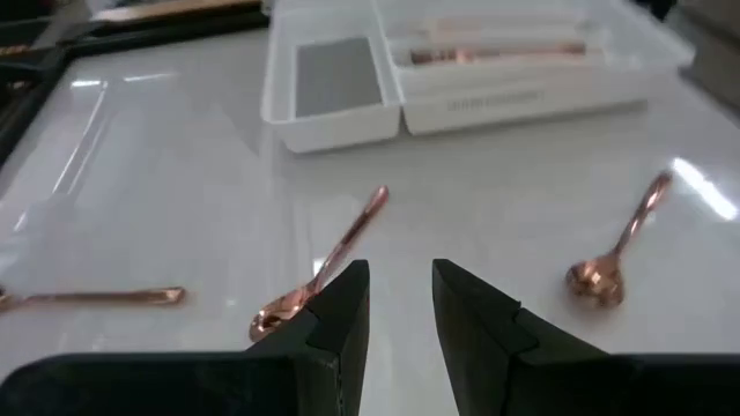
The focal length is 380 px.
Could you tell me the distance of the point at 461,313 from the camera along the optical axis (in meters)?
0.081

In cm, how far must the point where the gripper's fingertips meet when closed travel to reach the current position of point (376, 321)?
15.6

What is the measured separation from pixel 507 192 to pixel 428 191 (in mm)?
66

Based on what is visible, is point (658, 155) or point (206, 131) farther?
point (206, 131)

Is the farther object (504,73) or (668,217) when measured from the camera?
(504,73)

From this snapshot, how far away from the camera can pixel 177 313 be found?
27.0 cm

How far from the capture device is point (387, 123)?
1.119 ft

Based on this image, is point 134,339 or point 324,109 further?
point 324,109

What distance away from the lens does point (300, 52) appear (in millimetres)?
486

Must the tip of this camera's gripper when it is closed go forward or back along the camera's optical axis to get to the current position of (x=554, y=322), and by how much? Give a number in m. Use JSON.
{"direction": "forward", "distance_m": 0.134}

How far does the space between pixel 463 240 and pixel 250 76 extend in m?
0.345

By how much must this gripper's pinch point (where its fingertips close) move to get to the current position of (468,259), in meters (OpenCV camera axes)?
(0.061, 0.016, 0.169)

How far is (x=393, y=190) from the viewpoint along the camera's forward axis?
329 mm

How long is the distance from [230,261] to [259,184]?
0.083 metres

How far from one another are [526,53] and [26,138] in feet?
1.874

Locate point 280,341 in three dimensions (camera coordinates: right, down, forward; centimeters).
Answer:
(-1.5, 2.1, 6.1)

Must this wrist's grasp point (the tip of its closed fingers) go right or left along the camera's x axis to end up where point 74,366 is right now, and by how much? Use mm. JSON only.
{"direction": "left", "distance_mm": 38}

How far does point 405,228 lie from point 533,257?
98mm

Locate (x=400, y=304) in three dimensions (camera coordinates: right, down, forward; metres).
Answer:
(0.019, 0.065, 0.261)

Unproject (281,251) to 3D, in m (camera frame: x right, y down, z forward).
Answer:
(-0.073, 0.031, 0.298)

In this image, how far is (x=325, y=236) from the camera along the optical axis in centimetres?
30.3

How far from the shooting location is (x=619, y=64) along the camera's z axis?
33.4 cm

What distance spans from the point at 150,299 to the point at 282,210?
0.120 m

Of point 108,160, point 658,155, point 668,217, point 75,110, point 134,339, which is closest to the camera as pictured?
point 134,339

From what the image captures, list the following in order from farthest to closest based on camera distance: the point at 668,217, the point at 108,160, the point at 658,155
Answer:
the point at 108,160
the point at 658,155
the point at 668,217

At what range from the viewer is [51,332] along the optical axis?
10.56 inches

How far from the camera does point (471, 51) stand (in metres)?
0.400
